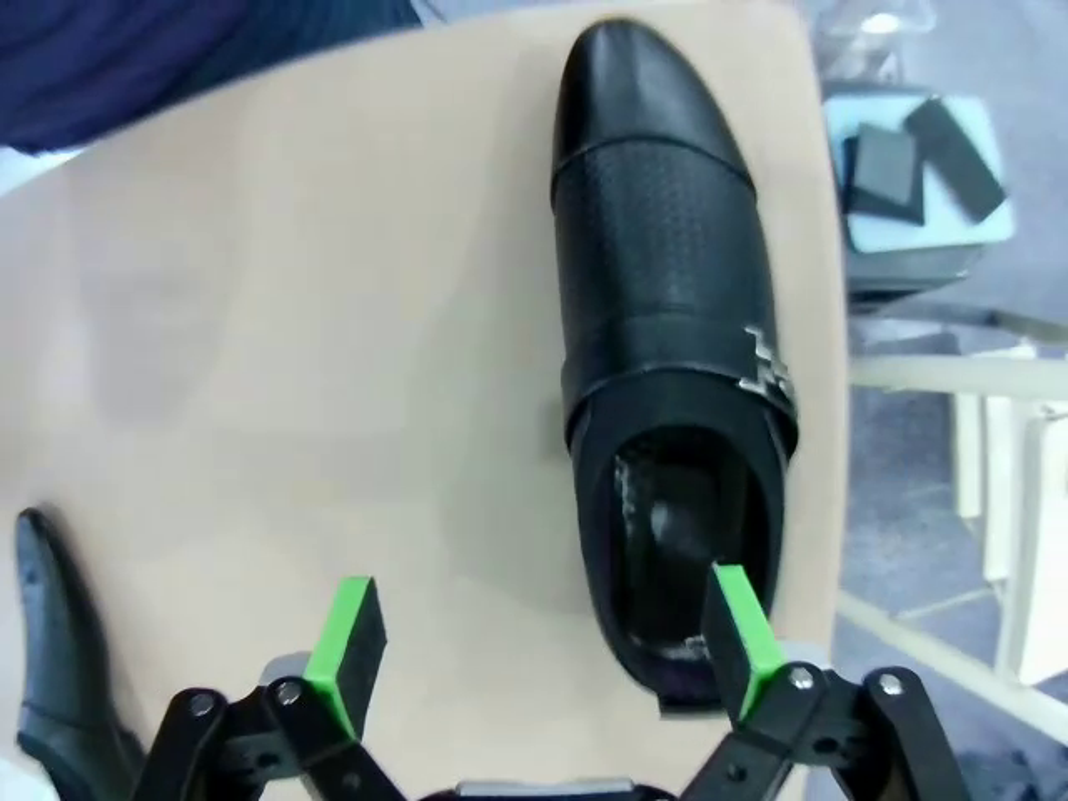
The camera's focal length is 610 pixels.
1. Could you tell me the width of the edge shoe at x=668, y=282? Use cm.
I'd say 7.4 centimetres.
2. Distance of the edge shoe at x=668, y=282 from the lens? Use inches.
Maybe 7.5 inches.
